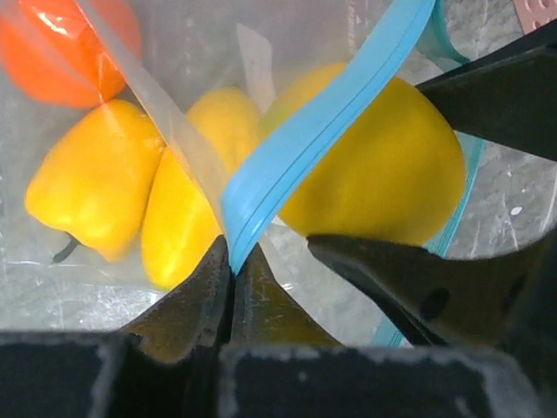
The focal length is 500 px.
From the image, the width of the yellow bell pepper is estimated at 0.06m.
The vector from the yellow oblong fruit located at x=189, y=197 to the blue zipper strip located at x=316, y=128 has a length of 0.16m.
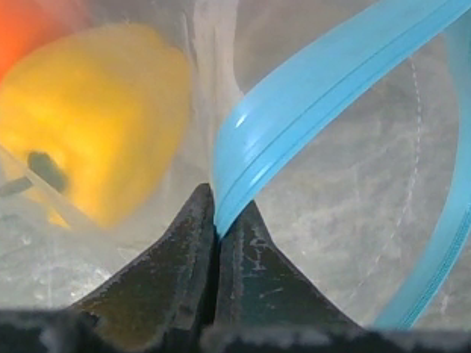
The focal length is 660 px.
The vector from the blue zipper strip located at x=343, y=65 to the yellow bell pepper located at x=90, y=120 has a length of 0.16m.
